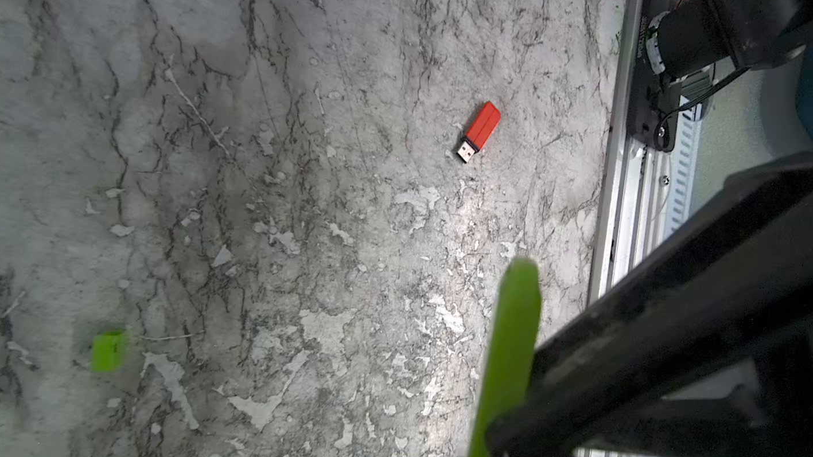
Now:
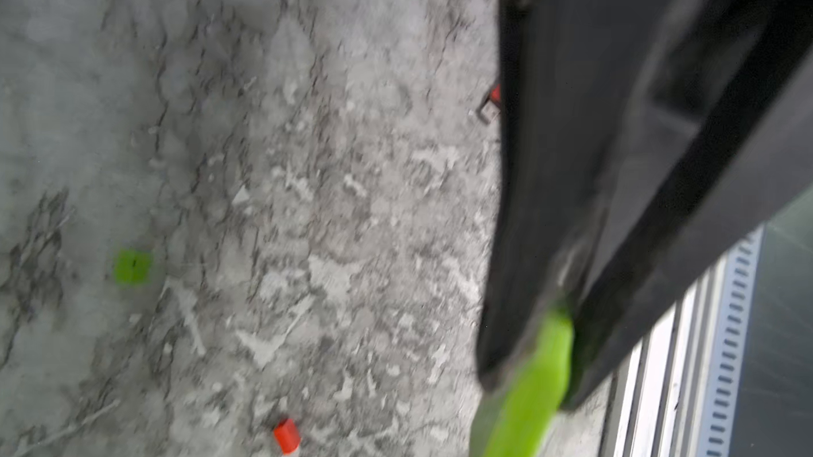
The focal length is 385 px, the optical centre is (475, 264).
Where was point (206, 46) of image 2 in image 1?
[167, 93]
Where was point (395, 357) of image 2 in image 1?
[390, 397]
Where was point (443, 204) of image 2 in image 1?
[426, 244]
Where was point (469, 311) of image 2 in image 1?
[455, 343]
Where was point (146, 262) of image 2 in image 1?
[122, 341]
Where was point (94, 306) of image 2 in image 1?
[63, 397]
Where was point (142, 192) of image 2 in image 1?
[108, 263]
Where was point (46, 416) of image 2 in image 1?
out of view
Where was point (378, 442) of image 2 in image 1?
out of view
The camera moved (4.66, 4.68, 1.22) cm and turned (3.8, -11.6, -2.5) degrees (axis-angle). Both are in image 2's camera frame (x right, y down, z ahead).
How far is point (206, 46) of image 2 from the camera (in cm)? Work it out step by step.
Match in image 1: (167, 93)
Lens distortion: small, but non-square pixels can throw off triangulation
Estimated depth: about 24.2 cm
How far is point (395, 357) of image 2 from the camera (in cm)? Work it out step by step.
Match in image 1: (390, 397)
Lens distortion: small, but non-square pixels can throw off triangulation
Estimated depth: about 26.8 cm
